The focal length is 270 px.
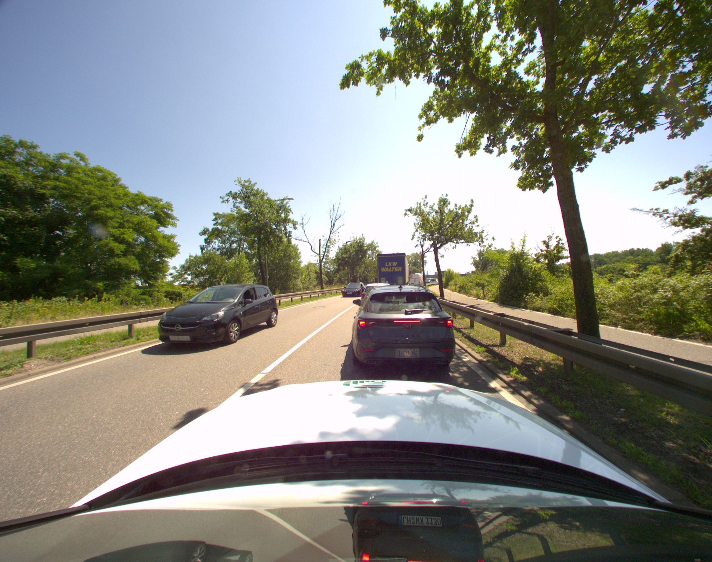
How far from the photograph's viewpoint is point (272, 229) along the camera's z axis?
16.4 meters

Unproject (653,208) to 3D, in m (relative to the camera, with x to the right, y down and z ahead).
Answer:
(12.34, -2.94, 11.24)

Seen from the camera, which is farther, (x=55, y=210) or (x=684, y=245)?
(x=55, y=210)

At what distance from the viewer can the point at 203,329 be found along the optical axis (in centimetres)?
658

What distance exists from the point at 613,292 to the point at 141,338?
13.2 m

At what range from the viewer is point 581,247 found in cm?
425

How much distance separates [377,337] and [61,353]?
6.52 m

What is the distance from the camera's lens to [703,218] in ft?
35.8

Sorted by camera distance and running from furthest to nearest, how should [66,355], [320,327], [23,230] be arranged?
1. [23,230]
2. [320,327]
3. [66,355]

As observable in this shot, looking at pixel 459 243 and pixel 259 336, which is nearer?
pixel 259 336

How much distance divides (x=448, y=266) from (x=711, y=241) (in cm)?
2629

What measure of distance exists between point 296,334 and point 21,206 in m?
22.2

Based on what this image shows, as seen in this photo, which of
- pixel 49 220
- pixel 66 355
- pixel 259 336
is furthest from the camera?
pixel 49 220

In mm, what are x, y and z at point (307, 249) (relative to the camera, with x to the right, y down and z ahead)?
(-5560, -3105, 27628)

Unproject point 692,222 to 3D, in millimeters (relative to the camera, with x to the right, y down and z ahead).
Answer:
(13124, -2237, 10538)

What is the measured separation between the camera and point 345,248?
38.3 m

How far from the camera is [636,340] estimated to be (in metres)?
5.54

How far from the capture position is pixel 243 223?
1710cm

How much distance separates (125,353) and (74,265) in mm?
17895

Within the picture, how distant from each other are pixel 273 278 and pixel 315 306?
13.5 metres

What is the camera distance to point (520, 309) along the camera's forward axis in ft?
36.5

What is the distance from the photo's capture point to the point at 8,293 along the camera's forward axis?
1521 cm

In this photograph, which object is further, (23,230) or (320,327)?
(23,230)
